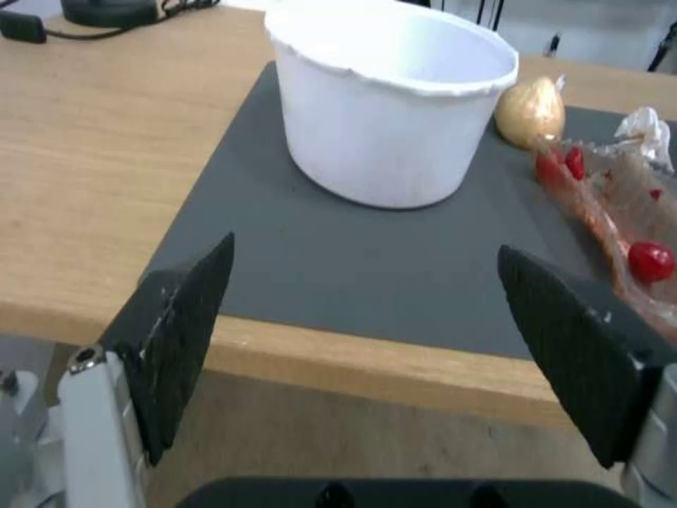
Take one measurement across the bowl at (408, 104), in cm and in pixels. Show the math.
Actual size: about 17.9 cm
Edges: (281, 104), (496, 104)
Apparent size = 496 - 281 = 215 px
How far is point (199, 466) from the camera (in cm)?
87.7
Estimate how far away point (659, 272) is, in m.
0.24
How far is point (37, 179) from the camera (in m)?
0.29
